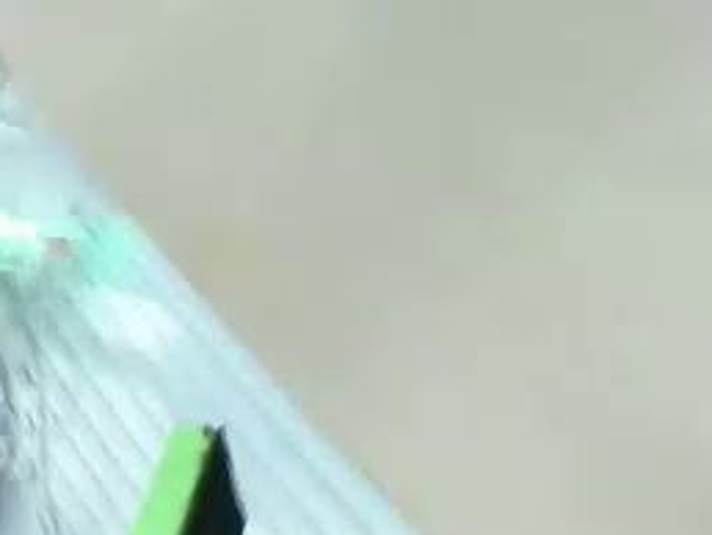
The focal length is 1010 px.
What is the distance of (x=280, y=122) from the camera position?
543 millimetres

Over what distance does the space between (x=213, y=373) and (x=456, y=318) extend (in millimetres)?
326

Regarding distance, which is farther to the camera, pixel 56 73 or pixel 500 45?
pixel 56 73

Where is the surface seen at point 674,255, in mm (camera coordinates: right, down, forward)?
(133, -3, 407)

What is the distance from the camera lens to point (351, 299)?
505 millimetres

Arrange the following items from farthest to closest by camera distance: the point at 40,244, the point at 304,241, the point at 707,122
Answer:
the point at 40,244, the point at 304,241, the point at 707,122

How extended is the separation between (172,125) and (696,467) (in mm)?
364

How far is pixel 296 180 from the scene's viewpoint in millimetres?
532

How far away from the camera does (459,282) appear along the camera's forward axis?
46.9cm

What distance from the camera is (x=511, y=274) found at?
0.452 m

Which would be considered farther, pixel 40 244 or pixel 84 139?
pixel 40 244

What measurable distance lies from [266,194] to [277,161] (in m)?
0.019

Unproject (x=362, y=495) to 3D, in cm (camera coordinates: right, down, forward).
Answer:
(0.4, 15.3, 66.1)

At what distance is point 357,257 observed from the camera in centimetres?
50.5

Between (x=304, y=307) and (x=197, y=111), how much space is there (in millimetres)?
145

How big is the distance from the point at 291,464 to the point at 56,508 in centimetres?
27.2

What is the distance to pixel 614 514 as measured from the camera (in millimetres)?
413

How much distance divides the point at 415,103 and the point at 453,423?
0.157 m

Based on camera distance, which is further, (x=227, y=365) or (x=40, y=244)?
(x=40, y=244)

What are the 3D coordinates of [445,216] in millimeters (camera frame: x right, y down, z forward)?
(43, -24, 476)

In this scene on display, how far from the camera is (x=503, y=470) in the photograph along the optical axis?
1.464 feet

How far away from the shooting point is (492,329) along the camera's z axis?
456mm

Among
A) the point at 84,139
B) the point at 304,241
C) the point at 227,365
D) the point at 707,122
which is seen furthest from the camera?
the point at 227,365
